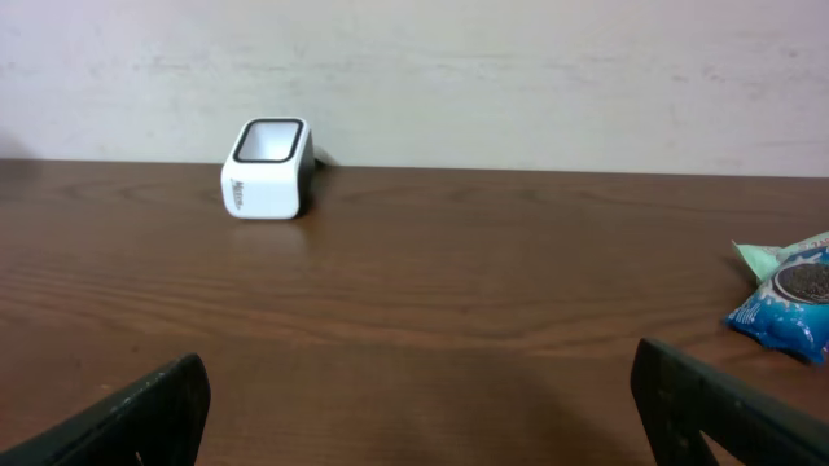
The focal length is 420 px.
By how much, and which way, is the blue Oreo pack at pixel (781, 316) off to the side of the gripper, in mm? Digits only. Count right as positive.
275
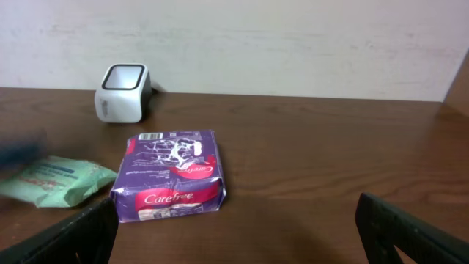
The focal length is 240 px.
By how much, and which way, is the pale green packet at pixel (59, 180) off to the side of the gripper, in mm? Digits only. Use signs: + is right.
-213
